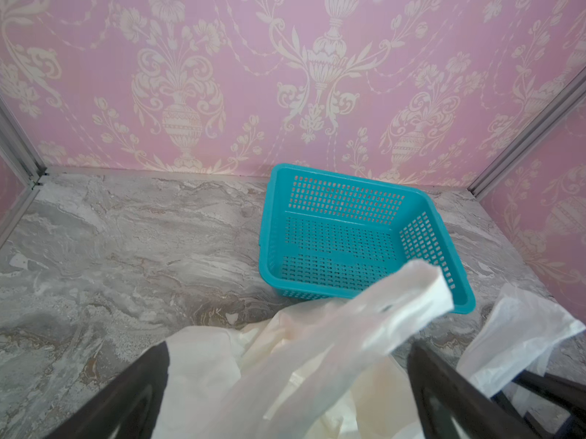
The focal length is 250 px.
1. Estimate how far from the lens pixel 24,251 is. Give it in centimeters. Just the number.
41.3
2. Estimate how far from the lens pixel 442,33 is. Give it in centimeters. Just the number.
47.7
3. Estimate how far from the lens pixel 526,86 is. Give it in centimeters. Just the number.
58.8
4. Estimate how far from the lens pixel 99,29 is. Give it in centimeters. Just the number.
39.3
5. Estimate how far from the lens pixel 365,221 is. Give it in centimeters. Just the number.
60.7
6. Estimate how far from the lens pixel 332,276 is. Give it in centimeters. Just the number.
50.8
